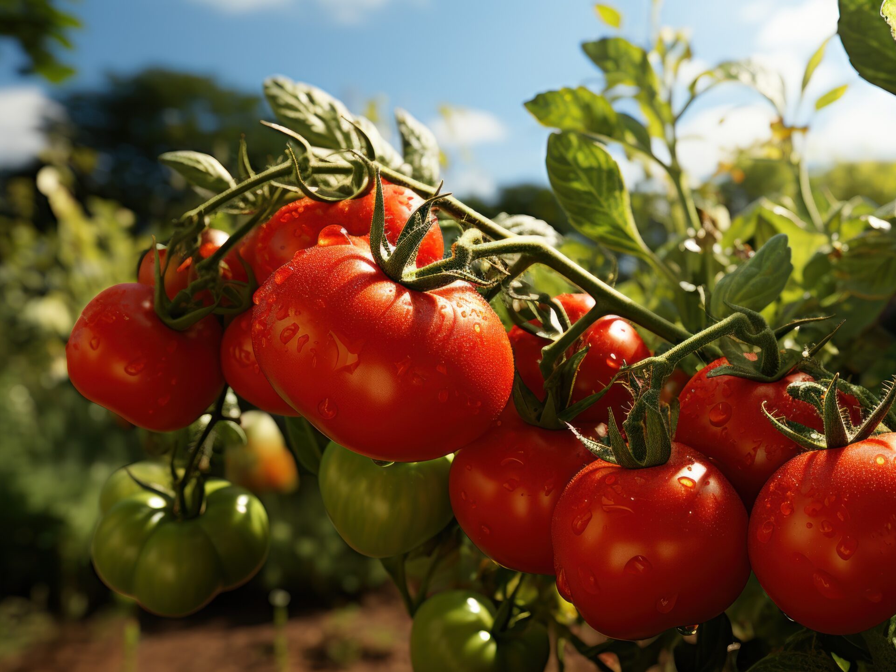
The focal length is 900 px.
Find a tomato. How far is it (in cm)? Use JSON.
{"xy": [379, 355], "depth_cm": 22.4}
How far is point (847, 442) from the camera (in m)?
0.225
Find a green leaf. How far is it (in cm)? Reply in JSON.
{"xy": [327, 120], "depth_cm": 33.4}
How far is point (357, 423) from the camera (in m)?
0.228
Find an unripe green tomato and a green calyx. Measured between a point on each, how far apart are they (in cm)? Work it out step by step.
Unripe green tomato: at (177, 544), depth ≈ 35.4 cm
Green calyx: at (835, 416), depth ≈ 22.2 cm
Gap across the image ≈ 22.5 cm
Depth gap = 35.4 − 22.2 = 13.2 cm
Straight-line distance = √(gap across the image² + depth gap²) = √(22.5² + 13.2²) = 26.1 cm
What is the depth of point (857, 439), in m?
0.228
